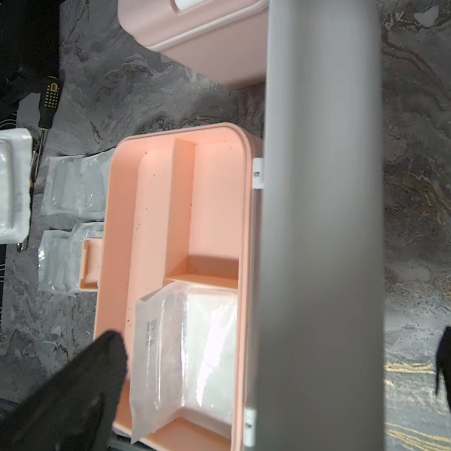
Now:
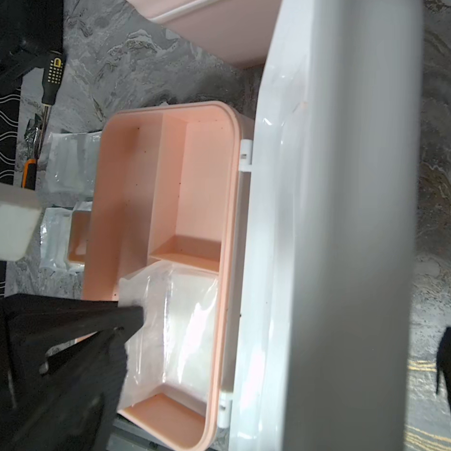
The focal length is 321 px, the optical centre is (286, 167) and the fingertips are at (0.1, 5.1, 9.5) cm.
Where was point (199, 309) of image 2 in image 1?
[218, 328]
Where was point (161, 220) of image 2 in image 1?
[175, 241]
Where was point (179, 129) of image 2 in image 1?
[189, 151]
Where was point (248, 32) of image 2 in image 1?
[242, 57]
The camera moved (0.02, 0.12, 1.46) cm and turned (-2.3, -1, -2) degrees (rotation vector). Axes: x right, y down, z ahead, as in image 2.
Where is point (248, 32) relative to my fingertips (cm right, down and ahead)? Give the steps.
In image 1: (242, 57)
Lens distortion: small
With the camera's turn undone = (242, 57) rotated by (2.3, 1, 2) degrees = (251, 41)
Shift in y = 41 - 32 = 9 px, too small to triangulate
Depth by eye ≈ 29.8 cm
Right of the camera ≈ -3.5 cm
Down from the camera ≈ -11.7 cm
Offset = (right, down, depth) - fingertips = (-3.5, -11.7, 29.8) - (0.1, 5.1, 9.5) = (-3.6, -16.8, 20.3) cm
Between the fingers? no
